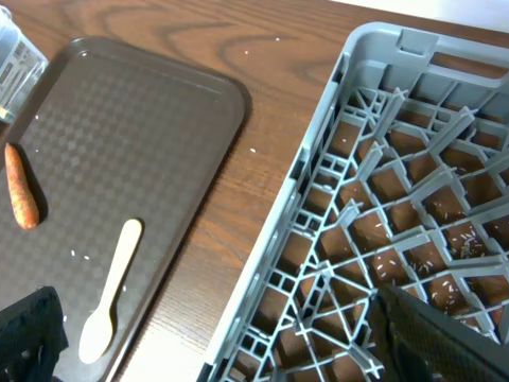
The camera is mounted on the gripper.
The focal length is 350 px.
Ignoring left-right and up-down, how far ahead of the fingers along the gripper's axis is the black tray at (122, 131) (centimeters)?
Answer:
Around 36.6 centimeters.
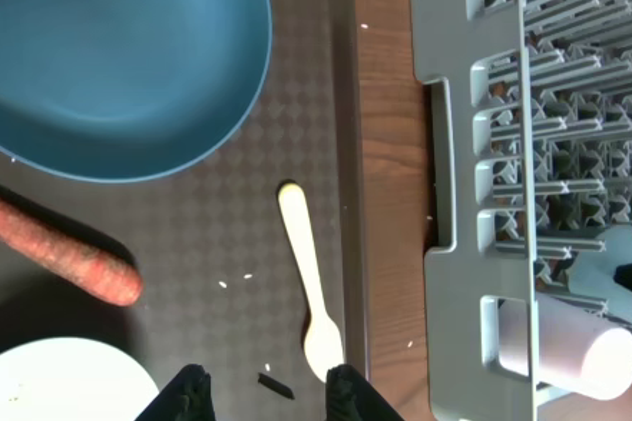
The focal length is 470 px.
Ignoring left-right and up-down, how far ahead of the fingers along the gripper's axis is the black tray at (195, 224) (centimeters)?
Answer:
Around 22.2 centimeters.
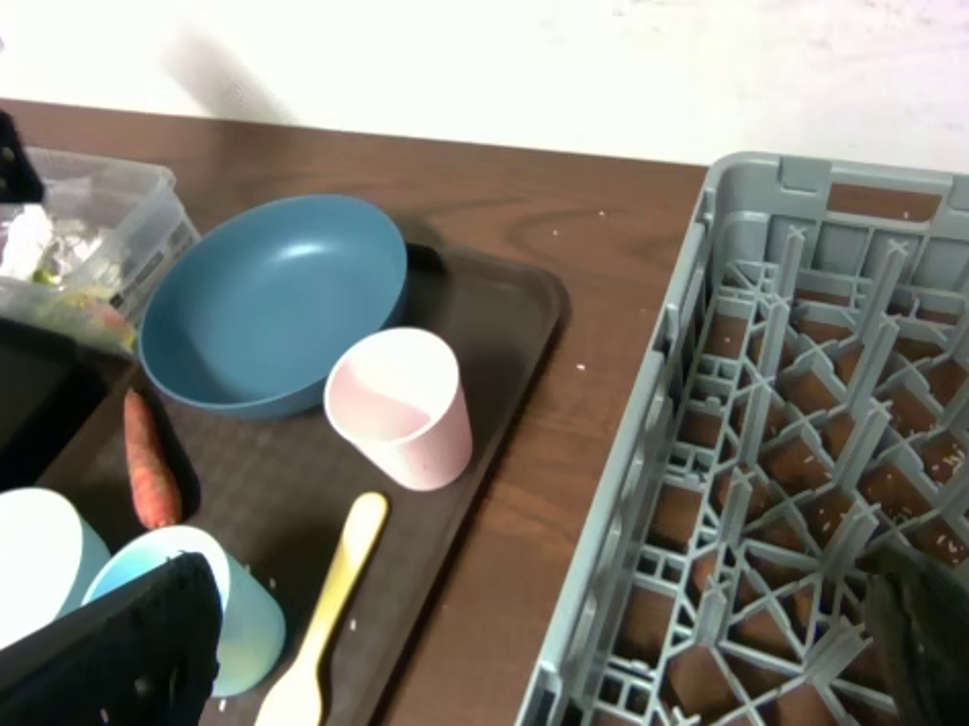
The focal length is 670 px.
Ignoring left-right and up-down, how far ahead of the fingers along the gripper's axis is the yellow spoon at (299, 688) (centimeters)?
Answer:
Around 17.7 centimeters.
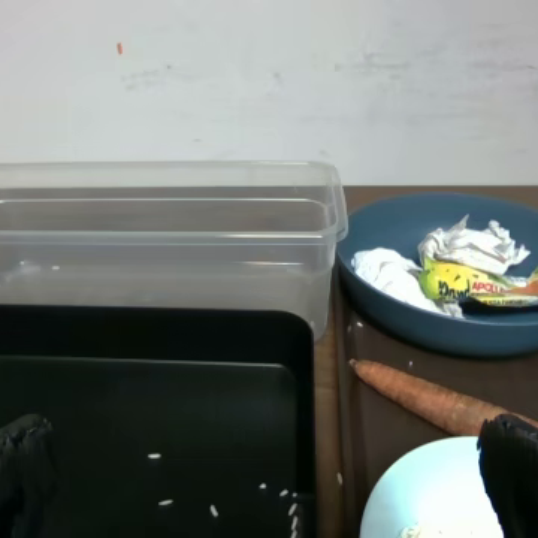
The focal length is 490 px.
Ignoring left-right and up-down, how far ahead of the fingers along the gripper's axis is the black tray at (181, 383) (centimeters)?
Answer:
Around 18.9 centimeters.
